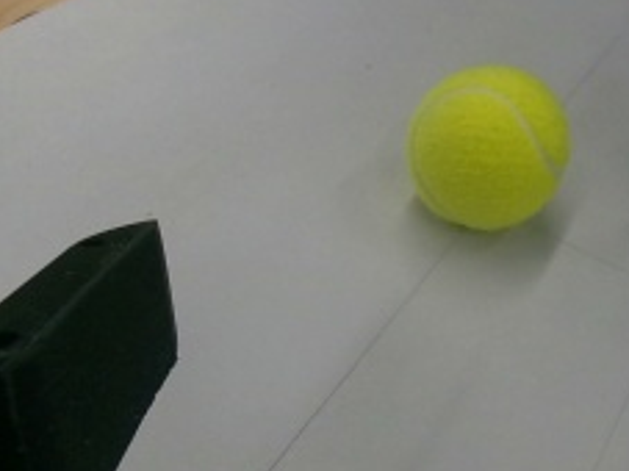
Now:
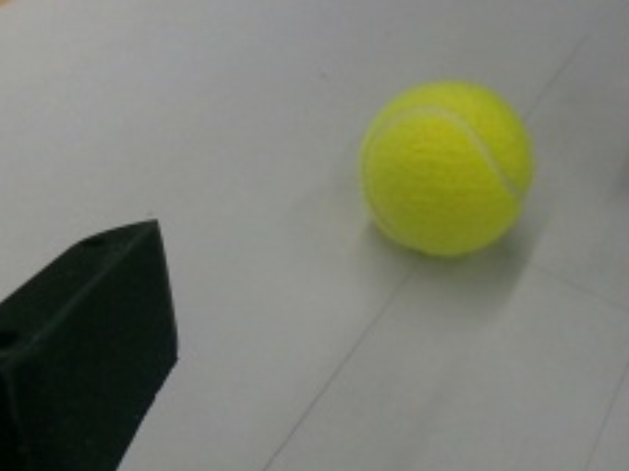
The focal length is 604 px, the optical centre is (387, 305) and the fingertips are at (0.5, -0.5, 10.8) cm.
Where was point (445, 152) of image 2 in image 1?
[490, 128]
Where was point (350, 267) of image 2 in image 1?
[391, 242]
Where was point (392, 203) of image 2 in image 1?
[437, 177]
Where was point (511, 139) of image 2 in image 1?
[551, 118]
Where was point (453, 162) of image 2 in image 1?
[497, 137]
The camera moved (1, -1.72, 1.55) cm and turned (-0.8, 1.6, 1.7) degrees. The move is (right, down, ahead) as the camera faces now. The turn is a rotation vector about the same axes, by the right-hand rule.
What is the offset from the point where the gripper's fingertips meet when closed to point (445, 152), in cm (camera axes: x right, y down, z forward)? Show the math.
Match in image 1: (490, 128)
Lens distortion: small
Without the rotation = (490, 128) rotated by (0.8, -1.6, -1.7) degrees = (468, 117)
Disparity in y = 117 - 152 = -35 px
Pixels from centre = 117 - 305 = -188 px
Depth = (focal length * move down - pixels from centre * move ahead) / disparity = (604 * (-1.72) - (-188) * 1.55) / (-35) = (-1038.88 - (-291.4)) / (-35) = -747.48 / (-35) = 21.4 cm
Right of the camera = (x - centre x) * depth / focal length = (445 - 387) * 21.4 / 604 = 2.1 cm
Down from the camera = (y - centre y) * depth / focal length = (152 - 305) * 21.4 / 604 = -5.4 cm
Offset = (right, down, depth) - fingertips = (2.1, -5.4, 21.4) - (0.5, -0.5, 10.8) = (1.6, -4.9, 10.6) cm
Between the fingers? no
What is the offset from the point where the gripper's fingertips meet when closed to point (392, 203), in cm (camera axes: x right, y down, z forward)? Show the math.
Match in image 1: (437, 177)
Lens distortion: small
Without the rotation = (437, 177) rotated by (0.8, -1.6, -1.7) degrees = (416, 167)
Disparity in y = 167 - 203 = -36 px
Pixels from centre = 167 - 305 = -138 px
Depth = (focal length * move down - pixels from centre * move ahead) / disparity = (604 * (-1.72) - (-138) * 1.55) / (-36) = (-1038.88 - (-213.9)) / (-36) = -824.98 / (-36) = 22.9 cm
Right of the camera = (x - centre x) * depth / focal length = (392 - 387) * 22.9 / 604 = 0.2 cm
Down from the camera = (y - centre y) * depth / focal length = (203 - 305) * 22.9 / 604 = -3.9 cm
Offset = (right, down, depth) - fingertips = (0.2, -3.9, 22.9) - (0.5, -0.5, 10.8) = (-0.3, -3.4, 12.1) cm
Between the fingers? no
